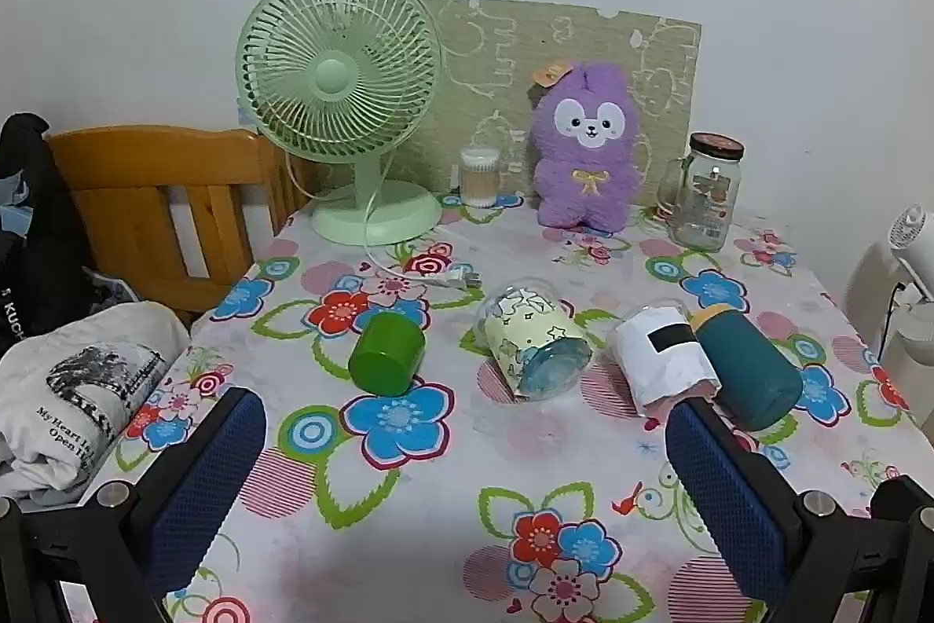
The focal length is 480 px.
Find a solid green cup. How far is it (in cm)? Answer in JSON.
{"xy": [385, 360], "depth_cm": 34.8}
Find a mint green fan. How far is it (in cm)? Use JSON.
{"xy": [337, 62], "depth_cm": 43.2}
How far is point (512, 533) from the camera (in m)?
0.26
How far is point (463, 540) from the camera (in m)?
0.26
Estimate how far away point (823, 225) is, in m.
0.69
